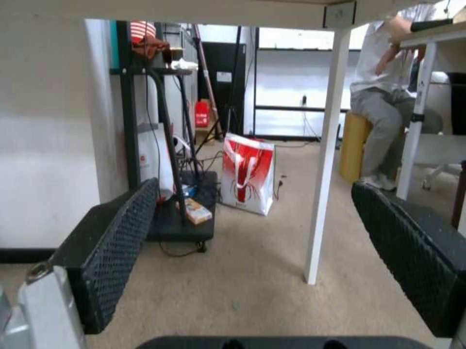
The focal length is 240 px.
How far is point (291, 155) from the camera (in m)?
2.42
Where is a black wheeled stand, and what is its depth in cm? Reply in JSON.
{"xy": [181, 223], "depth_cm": 104.8}
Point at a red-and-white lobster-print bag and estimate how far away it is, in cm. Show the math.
Pixel: (248, 172)
Edges: (222, 172), (273, 176)
Span in pixels = √((273 - 222)² + (176 - 172)²) = 51 px
Real span ≈ 28.8 cm
Depth = focal length · real span / span in pixels = 240 · 28.8 / 51 = 135.5 cm
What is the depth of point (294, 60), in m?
2.70
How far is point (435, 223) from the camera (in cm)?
8.6
